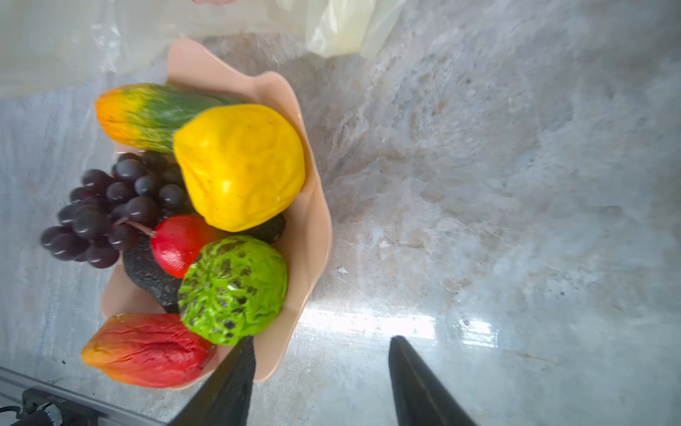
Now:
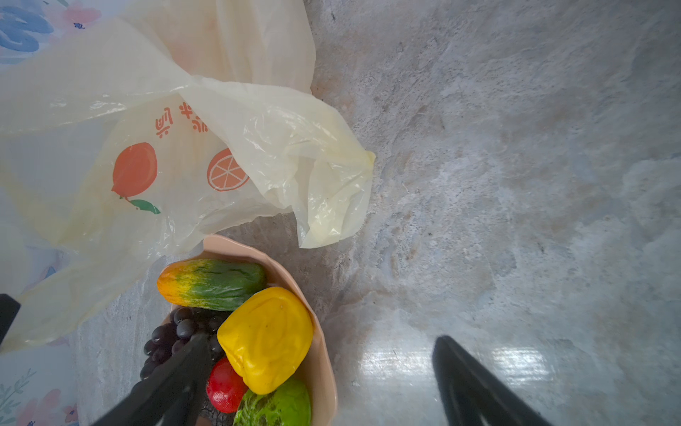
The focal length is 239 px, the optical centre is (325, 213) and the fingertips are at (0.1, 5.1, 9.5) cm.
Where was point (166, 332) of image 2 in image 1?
[105, 177]
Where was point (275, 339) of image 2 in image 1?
[259, 144]
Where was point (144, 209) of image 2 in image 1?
out of view
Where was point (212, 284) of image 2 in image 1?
[174, 103]
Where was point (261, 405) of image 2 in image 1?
[225, 250]
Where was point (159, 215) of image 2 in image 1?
out of view
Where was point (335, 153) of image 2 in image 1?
out of view
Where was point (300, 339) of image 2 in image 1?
[292, 164]
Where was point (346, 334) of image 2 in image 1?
[339, 211]
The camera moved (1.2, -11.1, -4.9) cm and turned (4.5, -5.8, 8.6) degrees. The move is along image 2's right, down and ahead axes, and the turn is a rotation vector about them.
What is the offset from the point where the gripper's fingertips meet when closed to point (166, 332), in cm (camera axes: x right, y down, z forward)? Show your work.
Match in image 1: (105, 177)
Lens distortion: small, but non-square pixels can throw off triangulation
Depth by eye ≈ 27.2 cm
Right of the camera ≈ -18.1 cm
Down from the camera ≈ 12.7 cm
From the fingertips = (right, down, depth) - fingertips = (-18.1, 12.7, 27.2) - (0.1, 5.1, 9.5) = (-18.2, 7.6, 17.7) cm
Between the fingers? no
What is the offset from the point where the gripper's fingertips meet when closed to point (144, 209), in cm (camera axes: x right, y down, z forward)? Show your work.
Match in image 1: out of view, so can't triangulate
Depth by eye ≈ 24.9 cm
Right of the camera = (x - centre x) * depth / focal length = (144 - 325) * 24.9 / 239 = -18.9 cm
Down from the camera = (y - centre y) * depth / focal length = (209 - 213) * 24.9 / 239 = -0.4 cm
From the fingertips = (right, down, depth) - fingertips = (-18.9, -0.4, 24.9) - (0.1, 5.1, 9.5) = (-19.0, -5.5, 15.4) cm
Between the fingers? no
